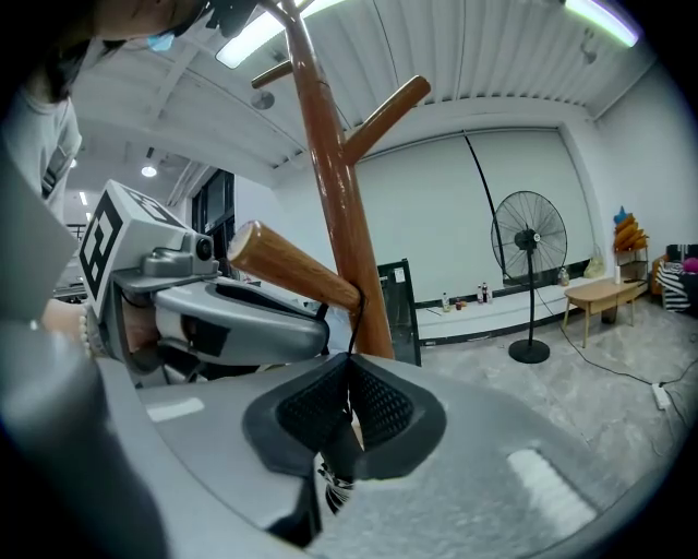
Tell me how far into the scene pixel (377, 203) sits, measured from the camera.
1.97 meters

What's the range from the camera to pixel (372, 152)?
1.87 meters

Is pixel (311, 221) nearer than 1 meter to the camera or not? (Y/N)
N

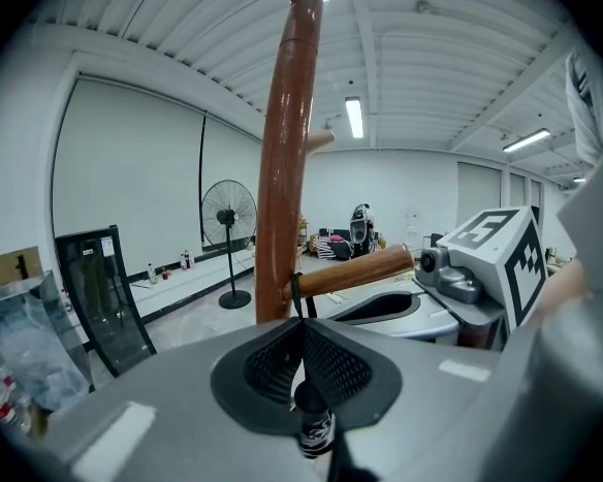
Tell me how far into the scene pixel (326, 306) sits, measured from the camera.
1.67 meters

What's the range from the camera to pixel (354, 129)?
2.14 meters

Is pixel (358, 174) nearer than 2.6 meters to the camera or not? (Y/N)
N

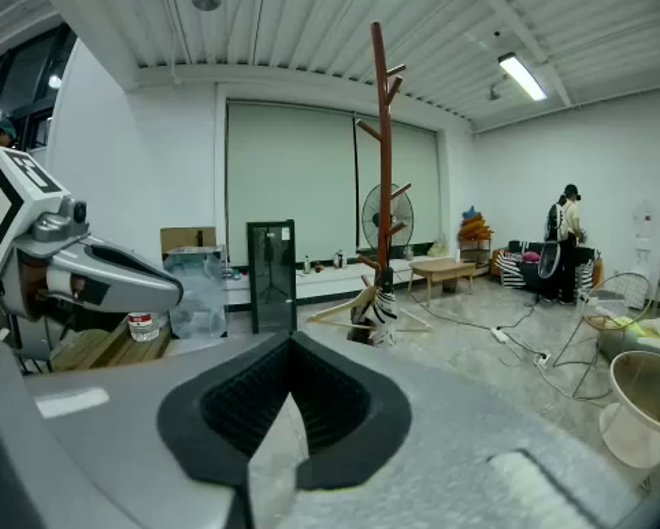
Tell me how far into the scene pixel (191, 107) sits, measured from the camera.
1.52 meters

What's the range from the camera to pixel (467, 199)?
3.32 meters

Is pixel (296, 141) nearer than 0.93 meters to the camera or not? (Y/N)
N

